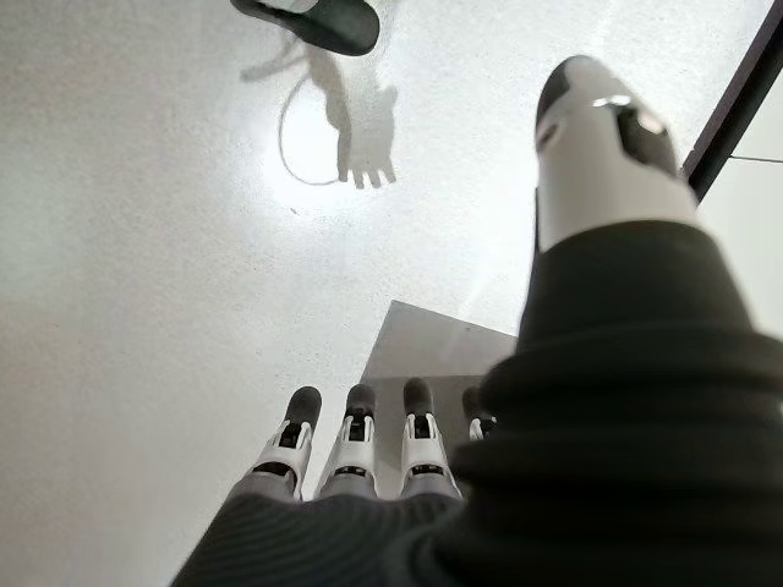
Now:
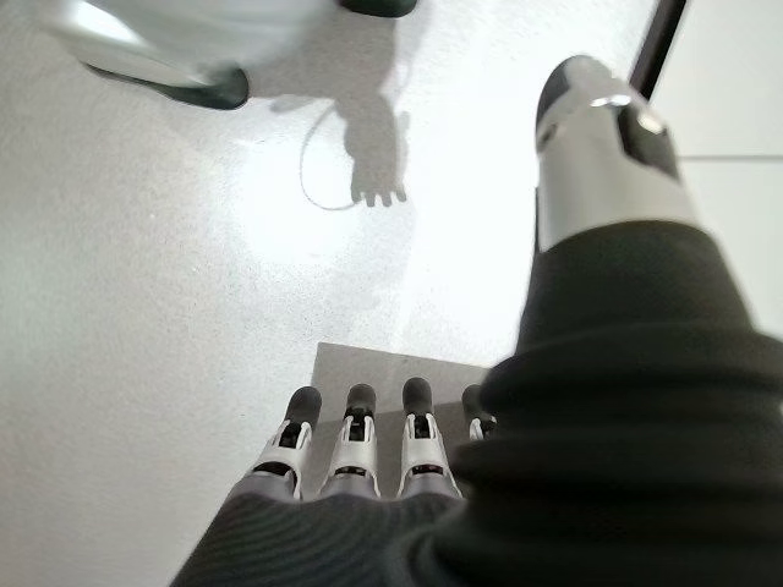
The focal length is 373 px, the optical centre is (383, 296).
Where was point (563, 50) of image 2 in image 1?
[690, 43]
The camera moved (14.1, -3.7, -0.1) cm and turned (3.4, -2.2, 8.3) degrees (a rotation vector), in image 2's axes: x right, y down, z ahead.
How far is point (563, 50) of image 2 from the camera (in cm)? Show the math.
Same point in image 1: (690, 43)
Lens distortion: small
Corrected for the turn = (690, 43) rotated by (-3.4, 2.2, -8.3) degrees = (663, 26)
Parallax in x = 663 − 563 = 100 px
Pixels from centre = 663 − 383 = 280 px
Depth = (focal length × move right − pixels from centre × move ahead) / parallax = (373 × 14.1 − 280 × (-0.1)) / 100 = (5259.3 − (-28)) / 100 = 5287.3 / 100 = 52.9 cm
